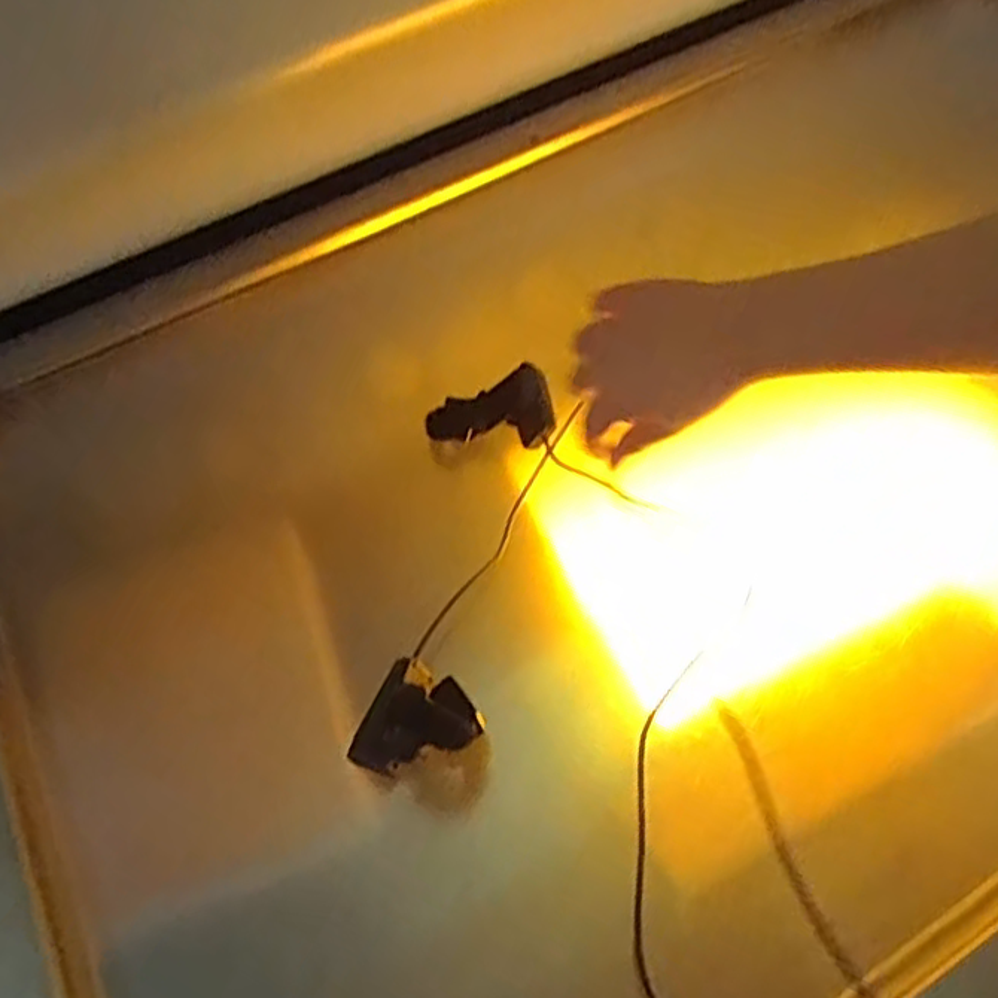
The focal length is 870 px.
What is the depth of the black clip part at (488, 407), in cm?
68.1
